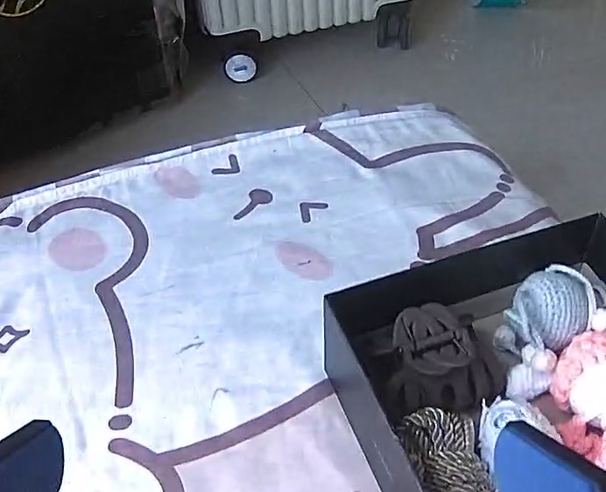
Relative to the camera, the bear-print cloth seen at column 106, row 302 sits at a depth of 45.7 cm.
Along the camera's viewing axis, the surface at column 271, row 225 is 50.8 cm out.
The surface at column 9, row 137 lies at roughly 84.0 cm from the camera.
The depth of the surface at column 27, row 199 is 53.1 cm.
